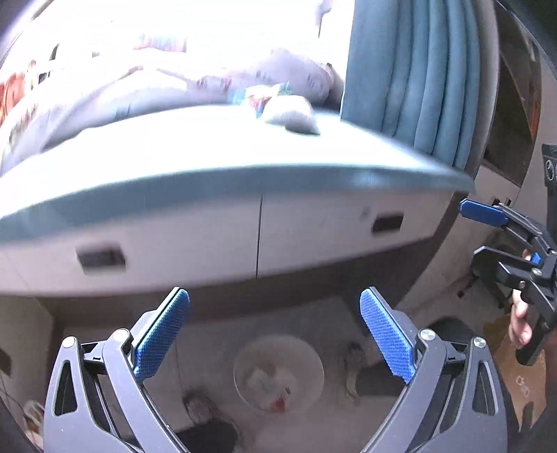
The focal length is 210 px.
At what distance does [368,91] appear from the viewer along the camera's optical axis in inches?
16.48

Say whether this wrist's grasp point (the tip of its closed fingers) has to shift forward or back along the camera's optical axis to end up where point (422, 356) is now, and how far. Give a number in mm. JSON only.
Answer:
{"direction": "back", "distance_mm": 77}

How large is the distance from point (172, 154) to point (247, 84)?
20.38 inches

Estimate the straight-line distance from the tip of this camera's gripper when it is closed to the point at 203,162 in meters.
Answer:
0.127

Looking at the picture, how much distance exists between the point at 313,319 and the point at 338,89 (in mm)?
990

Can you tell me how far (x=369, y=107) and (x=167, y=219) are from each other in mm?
525

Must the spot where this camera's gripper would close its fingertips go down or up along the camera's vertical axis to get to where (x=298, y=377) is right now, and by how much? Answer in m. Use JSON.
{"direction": "down", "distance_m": 0.481}

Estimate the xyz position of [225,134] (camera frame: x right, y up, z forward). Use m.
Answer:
(-0.069, 0.133, 0.266)

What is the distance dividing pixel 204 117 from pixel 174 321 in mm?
420

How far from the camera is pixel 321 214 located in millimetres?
281

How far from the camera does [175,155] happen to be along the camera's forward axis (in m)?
0.191

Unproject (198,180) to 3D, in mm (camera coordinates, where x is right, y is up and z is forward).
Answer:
(-69, 46, 178)

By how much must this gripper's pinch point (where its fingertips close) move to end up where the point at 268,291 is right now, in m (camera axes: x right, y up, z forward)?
(-0.028, -0.193, 0.670)

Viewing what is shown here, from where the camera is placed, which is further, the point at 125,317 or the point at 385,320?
the point at 125,317

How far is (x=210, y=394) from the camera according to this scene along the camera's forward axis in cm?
59.2

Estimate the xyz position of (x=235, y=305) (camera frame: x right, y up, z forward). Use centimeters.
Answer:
(-15.7, -28.7, 80.0)

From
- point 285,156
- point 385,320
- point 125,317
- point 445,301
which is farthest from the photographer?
point 445,301

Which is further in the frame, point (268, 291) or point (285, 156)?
point (268, 291)

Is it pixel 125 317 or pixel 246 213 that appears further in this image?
pixel 125 317

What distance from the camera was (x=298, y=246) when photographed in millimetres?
307

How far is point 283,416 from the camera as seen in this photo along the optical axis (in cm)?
54.3

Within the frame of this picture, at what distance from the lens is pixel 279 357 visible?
2.140ft

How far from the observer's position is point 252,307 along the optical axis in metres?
0.843

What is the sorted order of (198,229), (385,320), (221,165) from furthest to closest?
(198,229), (221,165), (385,320)

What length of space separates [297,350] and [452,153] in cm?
68.1

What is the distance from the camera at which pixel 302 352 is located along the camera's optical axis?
22.49 inches

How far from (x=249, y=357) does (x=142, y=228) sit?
538mm
